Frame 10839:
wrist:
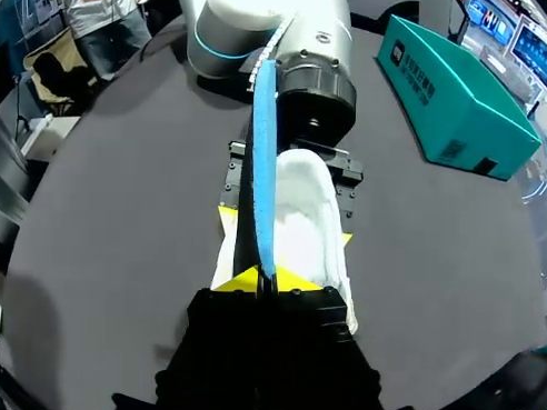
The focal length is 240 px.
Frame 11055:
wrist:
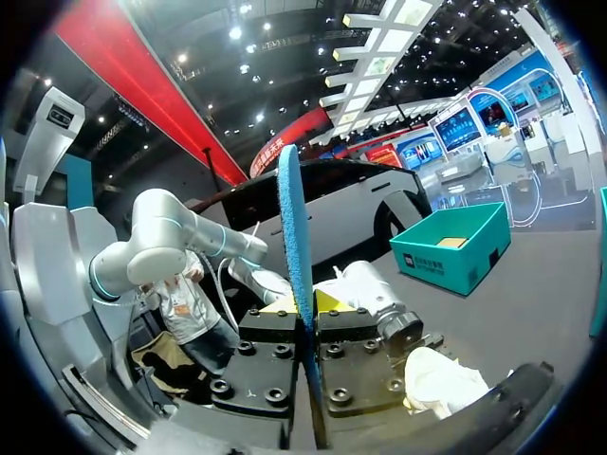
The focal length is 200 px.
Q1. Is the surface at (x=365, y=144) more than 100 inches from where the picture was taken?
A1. Yes.

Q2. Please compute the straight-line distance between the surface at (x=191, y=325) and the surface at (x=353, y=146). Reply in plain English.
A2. Straight-line distance, the surface at (x=191, y=325) to the surface at (x=353, y=146): 298 inches.

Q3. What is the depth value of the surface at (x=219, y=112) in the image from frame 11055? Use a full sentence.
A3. The camera sees the surface at (x=219, y=112) in the image from frame 11055 at a depth of 212 inches.

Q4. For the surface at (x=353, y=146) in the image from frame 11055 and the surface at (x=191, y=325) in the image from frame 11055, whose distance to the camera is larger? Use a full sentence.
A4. Between the surface at (x=353, y=146) in the image from frame 11055 and the surface at (x=191, y=325) in the image from frame 11055, the one lying at greater depth is the surface at (x=353, y=146) in the image from frame 11055.

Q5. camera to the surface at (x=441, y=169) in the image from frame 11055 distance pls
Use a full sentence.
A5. The picture puts the surface at (x=441, y=169) in the image from frame 11055 at a depth of 216 inches.

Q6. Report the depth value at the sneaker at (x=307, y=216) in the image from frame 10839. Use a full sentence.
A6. The estimated depth of the sneaker at (x=307, y=216) in the image from frame 10839 from the camera is 7 inches.

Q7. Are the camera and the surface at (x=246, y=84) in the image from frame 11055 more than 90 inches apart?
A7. Yes.

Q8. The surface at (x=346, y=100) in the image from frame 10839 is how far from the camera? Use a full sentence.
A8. The distance from the camera to the surface at (x=346, y=100) in the image from frame 10839 is 6 inches.

